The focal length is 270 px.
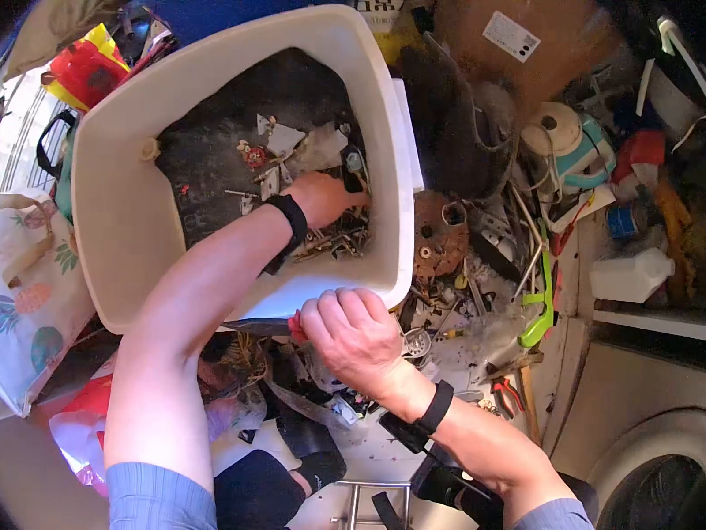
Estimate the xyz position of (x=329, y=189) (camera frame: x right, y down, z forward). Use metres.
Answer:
(-0.034, -0.112, 0.394)

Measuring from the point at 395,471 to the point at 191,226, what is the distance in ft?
2.709

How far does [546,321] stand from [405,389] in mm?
424

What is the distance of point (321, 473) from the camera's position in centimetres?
49.4

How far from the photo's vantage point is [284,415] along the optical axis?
541 millimetres

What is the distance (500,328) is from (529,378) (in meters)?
0.177

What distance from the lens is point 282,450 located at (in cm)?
52.6

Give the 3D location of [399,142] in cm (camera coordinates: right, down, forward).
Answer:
(4.8, -12.8, 26.0)

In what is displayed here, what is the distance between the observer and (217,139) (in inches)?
20.41

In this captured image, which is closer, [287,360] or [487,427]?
[487,427]

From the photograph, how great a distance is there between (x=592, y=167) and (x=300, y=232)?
27.92 inches

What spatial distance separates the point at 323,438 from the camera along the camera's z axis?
1.737ft

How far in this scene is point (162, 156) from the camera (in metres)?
0.520

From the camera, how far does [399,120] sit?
25.6 centimetres

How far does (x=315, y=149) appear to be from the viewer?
0.486m

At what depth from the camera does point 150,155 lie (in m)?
0.427

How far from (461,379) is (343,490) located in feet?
1.629

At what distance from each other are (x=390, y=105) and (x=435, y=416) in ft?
1.131

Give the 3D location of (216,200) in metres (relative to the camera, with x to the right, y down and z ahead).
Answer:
(-0.307, -0.148, 0.545)
